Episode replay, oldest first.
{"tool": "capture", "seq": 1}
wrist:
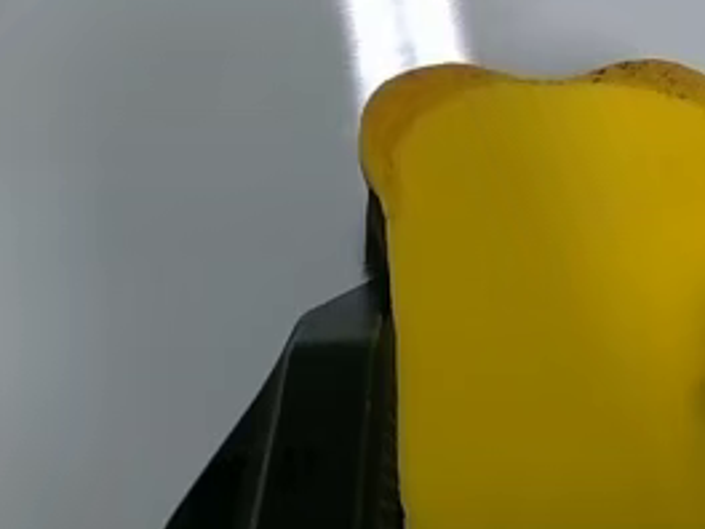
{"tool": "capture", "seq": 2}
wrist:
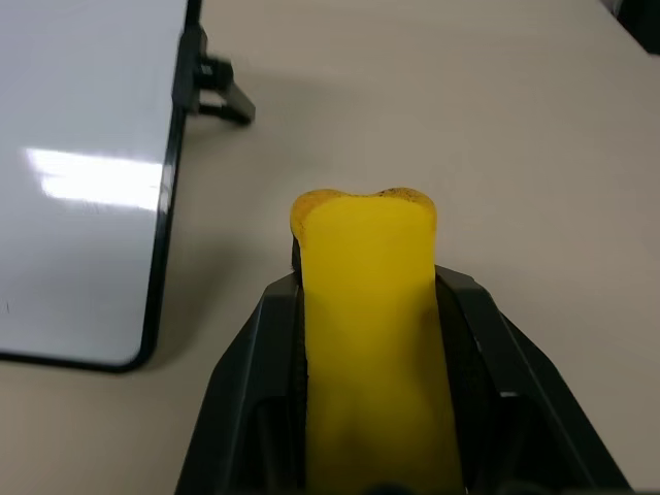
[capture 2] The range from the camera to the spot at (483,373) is 63 mm.
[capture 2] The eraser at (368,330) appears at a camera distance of 79 mm.
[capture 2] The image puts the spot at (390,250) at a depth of 86 mm.
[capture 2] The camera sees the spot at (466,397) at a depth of 68 mm.
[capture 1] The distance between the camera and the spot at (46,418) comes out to 108 mm.
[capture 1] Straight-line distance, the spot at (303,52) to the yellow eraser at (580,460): 59 mm.
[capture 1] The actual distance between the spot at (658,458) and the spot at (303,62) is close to 61 mm.
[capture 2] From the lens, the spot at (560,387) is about 62 mm away.
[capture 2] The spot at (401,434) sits 71 mm from the camera.
